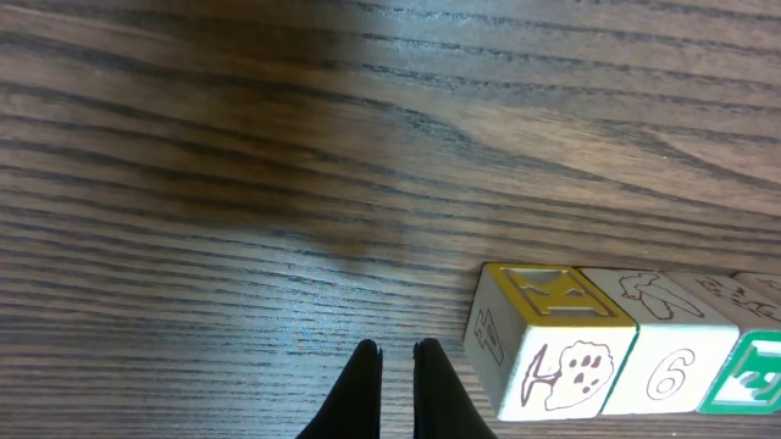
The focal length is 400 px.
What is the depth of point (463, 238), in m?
0.11
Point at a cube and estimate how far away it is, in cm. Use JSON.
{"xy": [549, 335], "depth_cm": 9.0}
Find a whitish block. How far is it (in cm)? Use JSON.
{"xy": [745, 394], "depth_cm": 11.1}
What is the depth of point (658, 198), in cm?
11.7
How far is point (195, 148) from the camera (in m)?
0.09
